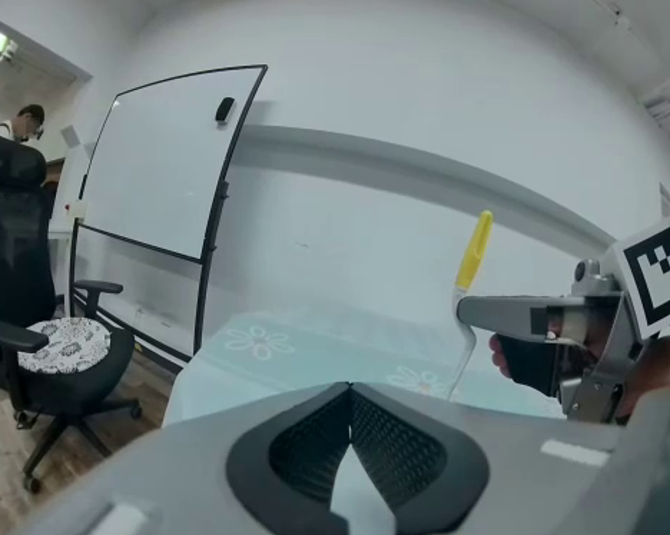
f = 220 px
[request] From this vantage point, how far off is the brush at (474, 253)?
[reply] 18.2 cm
[request] Distance of the spot at pixel (470, 175) from the lens?
[reply] 86.9 cm
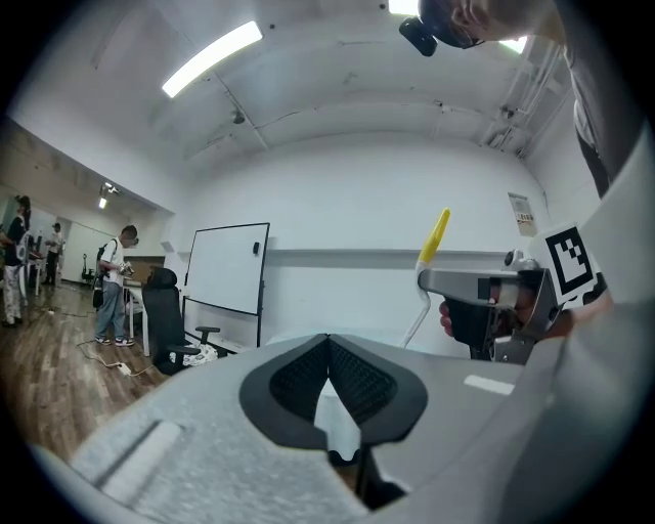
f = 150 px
[request] From this vantage point, how far off is the brush at (435, 245)?
[reply] 16.3 cm
[request] Distance of the spot at pixel (209, 352) from the lens?
[reply] 106.7 cm
